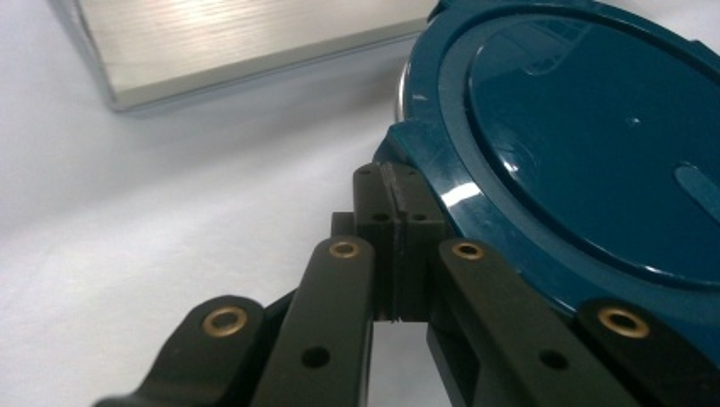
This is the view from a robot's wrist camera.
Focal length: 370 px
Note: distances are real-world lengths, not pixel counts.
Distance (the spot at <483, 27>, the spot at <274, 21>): 11.0 cm
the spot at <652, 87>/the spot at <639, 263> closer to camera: the spot at <639, 263>
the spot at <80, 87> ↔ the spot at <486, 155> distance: 18.8 cm
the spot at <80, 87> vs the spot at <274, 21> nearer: the spot at <80, 87>
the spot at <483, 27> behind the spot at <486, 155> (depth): 4.9 cm
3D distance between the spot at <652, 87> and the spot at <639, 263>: 11.1 cm
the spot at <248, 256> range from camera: 14.6 cm
